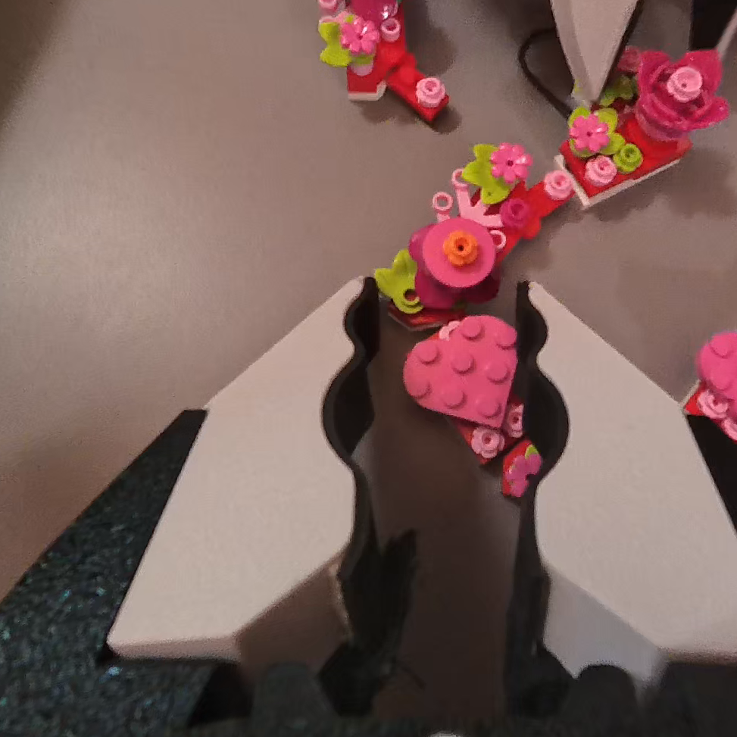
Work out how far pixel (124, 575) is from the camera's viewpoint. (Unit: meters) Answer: About 0.074 meters
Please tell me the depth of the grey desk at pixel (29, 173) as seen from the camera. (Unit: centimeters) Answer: About 17.2 centimeters
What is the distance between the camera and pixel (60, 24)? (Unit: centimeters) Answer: About 17.9 centimeters
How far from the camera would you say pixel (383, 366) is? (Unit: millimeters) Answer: About 156 millimeters
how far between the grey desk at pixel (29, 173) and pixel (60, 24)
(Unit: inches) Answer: About 1.8 inches
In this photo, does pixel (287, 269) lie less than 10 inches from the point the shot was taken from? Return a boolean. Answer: True
